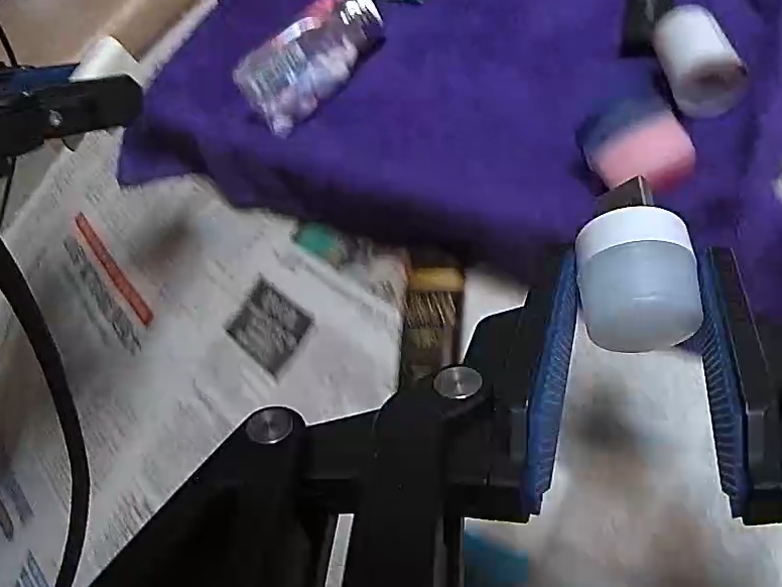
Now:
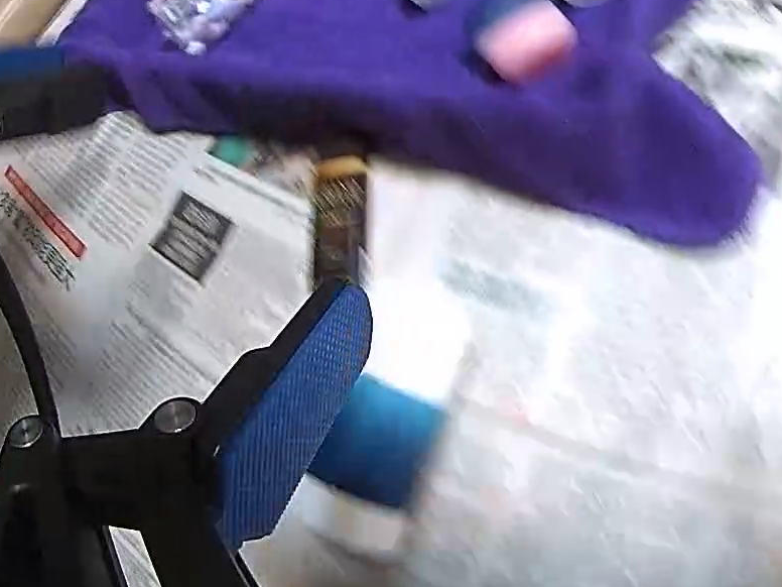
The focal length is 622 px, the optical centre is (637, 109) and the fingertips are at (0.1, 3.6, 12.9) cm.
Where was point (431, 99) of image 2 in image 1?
[534, 210]
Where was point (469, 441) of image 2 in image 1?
[558, 584]
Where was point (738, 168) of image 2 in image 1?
out of view
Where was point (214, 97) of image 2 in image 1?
[297, 186]
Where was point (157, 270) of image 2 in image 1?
[229, 356]
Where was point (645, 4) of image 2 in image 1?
[776, 126]
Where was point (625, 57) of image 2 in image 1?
[755, 188]
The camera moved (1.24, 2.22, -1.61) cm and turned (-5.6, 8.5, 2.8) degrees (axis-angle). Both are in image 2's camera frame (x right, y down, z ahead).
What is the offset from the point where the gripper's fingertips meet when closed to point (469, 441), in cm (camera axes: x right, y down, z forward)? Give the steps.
In image 1: (558, 584)
Lens distortion: too large to triangulate
Estimated depth ≈ 16.1 cm
Right of the camera ≈ -5.0 cm
Down from the camera ≈ 9.9 cm
Offset = (right, down, depth) − fingertips = (-5.0, 9.9, 16.1) − (0.1, 3.6, 12.9) = (-5.1, 6.3, 3.2) cm
Is that point where the fingertips would close? no
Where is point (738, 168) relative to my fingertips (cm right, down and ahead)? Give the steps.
In image 1: out of view, so can't triangulate
Estimated depth ≈ 19.5 cm
Right of the camera = (x − centre x) × depth ÷ focal length = (738 − 637) × 19.5 ÷ 622 = 3.2 cm
Down from the camera = (y − centre y) × depth ÷ focal length = (168 − 109) × 19.5 ÷ 622 = 1.8 cm
Offset = (right, down, depth) − fingertips = (3.2, 1.8, 19.5) − (0.1, 3.6, 12.9) = (3.1, -1.8, 6.6) cm
Is that point where the fingertips would close? no
